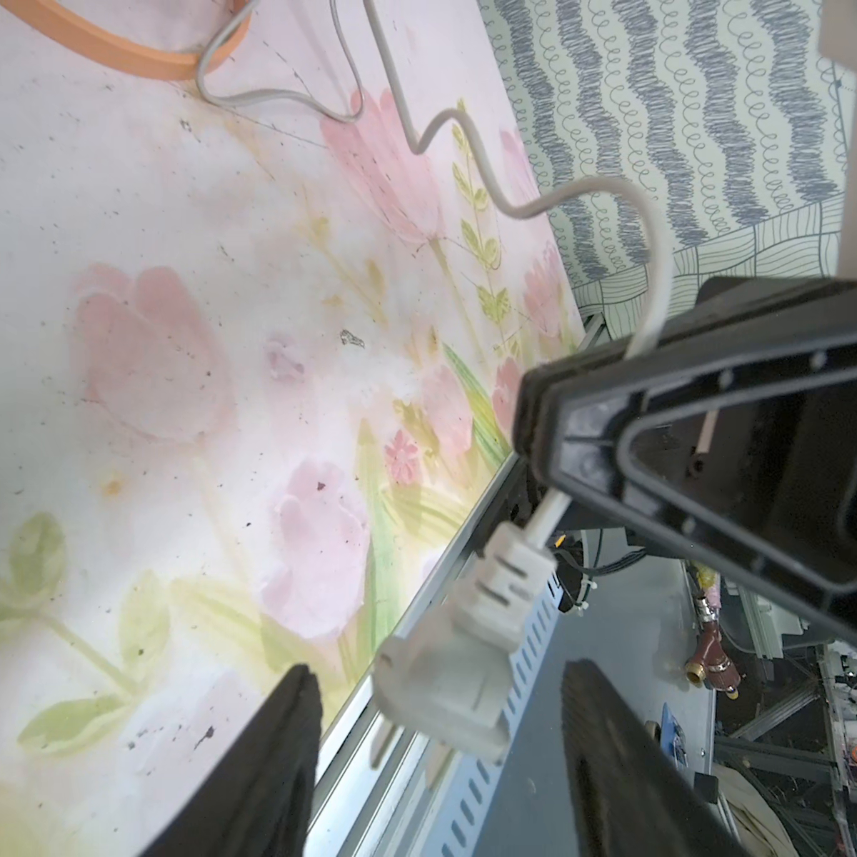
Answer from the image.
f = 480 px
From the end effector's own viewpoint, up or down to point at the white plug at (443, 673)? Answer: up
